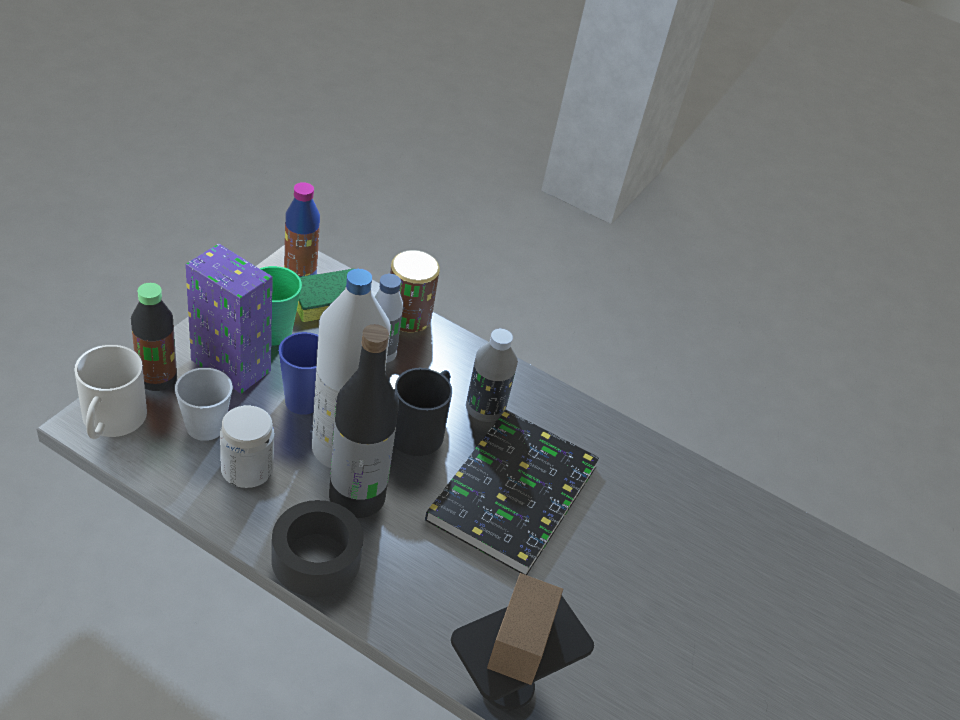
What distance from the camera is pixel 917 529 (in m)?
2.75

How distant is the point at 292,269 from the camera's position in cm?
168.4

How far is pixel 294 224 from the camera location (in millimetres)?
1621

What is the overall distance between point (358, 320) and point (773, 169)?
9.683 feet

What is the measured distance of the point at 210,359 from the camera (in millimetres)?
1514

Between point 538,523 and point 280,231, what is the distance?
2.02 metres

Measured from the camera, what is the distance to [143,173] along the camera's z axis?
3.31 meters

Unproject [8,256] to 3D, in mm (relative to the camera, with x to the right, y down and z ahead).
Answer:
(-1313, -288, 2953)

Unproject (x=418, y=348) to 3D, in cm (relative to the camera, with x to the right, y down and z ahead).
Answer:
(-9.5, -1.8, 163.7)

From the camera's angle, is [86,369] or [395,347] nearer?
[86,369]

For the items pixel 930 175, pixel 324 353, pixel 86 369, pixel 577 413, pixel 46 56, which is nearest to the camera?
pixel 324 353

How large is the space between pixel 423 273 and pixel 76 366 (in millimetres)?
508

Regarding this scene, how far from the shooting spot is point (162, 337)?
1431 millimetres

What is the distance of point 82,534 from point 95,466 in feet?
3.52

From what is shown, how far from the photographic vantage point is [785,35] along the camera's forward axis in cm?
468.5

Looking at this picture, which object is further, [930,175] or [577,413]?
[930,175]

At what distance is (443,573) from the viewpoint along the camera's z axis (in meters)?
1.35
